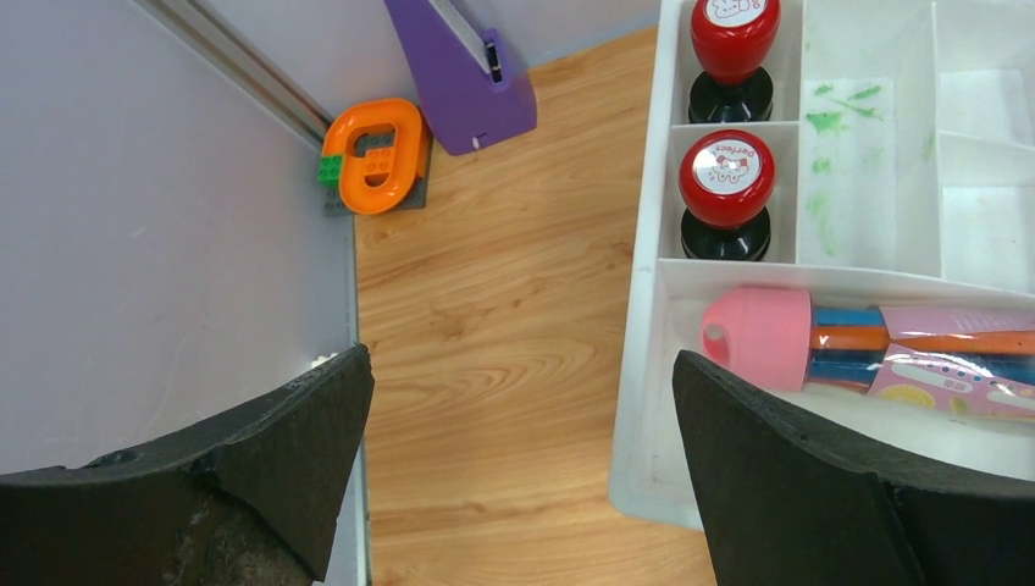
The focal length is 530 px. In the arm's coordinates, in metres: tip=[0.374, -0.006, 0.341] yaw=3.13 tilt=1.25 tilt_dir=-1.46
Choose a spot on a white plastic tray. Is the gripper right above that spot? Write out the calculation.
White plastic tray: pixel (903, 200)
Spot straight below the gripper: (649, 441)
Gap right in the picture ≈ 0.144 m
Gap up in the picture ≈ 0.090 m
Picture right, in the arm's axes = (cos(yaw), sin(yaw)) = (cos(3.13), sin(3.13)) = (-1.000, 0.012)
Picture up, in the arm's axes = (-sin(yaw), cos(yaw)) = (-0.012, -1.000)
Move = gap right * picture right + gap up * picture up = 0.144 * (-1.000, 0.012) + 0.090 * (-0.012, -1.000) = (-0.145, -0.088) m
Goal = tip + move = (0.374, -0.006) + (-0.145, -0.088) = (0.229, -0.094) m
Distance to move = sqrt((-0.145)^2 + (-0.088)^2) = 0.170 m
Lined up (within 0.02 m)? 0.170 >= 0.02, so no
